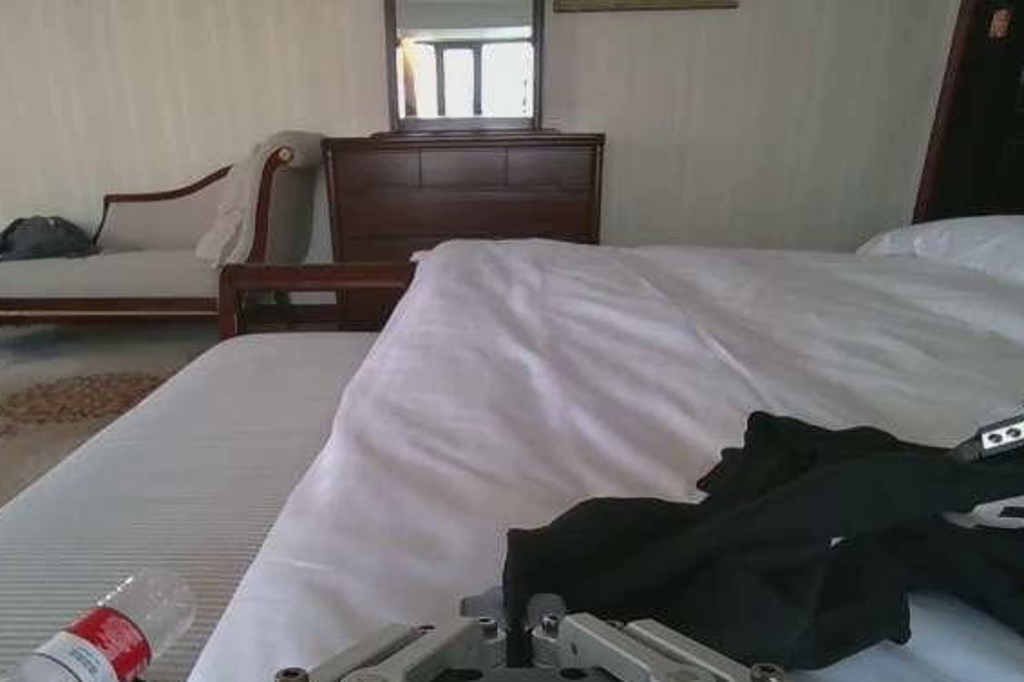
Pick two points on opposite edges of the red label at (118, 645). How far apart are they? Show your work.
True span ≈ 5.6 cm
Edge pixels: (87, 615), (142, 668)
Span in pixels = √((142 - 87)² + (668 - 615)²) = 76 px
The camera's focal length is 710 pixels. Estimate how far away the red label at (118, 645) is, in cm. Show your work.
Depth = focal length · true span / span in pixels = 710 · 5.6 / 76 = 52.3 cm
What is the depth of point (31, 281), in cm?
295.1
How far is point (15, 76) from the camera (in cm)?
326.2
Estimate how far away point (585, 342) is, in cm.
84.0
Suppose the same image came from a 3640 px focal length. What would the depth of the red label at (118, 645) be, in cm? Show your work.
Depth = focal length · true span / span in pixels = 3640 · 5.6 / 76 = 268.2 cm
